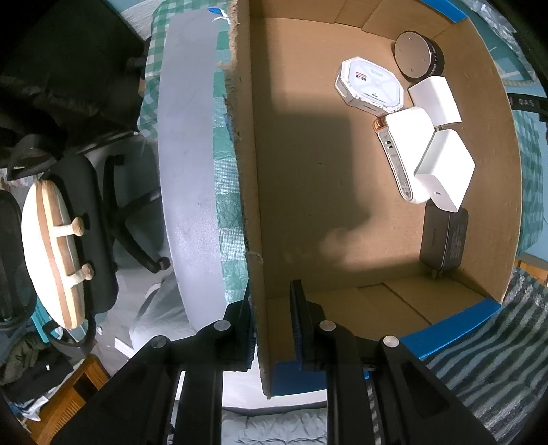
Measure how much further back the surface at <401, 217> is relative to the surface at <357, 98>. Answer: 0.044 m
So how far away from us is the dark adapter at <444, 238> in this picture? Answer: 0.157 m
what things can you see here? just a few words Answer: cardboard box, white and black gadgets, checked cloth, office chair, black gripper
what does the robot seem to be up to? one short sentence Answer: it looks like it's reaching over an open box to pick up or put down small items.
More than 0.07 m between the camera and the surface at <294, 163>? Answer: Yep
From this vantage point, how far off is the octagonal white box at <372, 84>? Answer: 0.140 m
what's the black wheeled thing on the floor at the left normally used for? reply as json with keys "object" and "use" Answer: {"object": "office chair", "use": "sitting on, usually at a desk"}
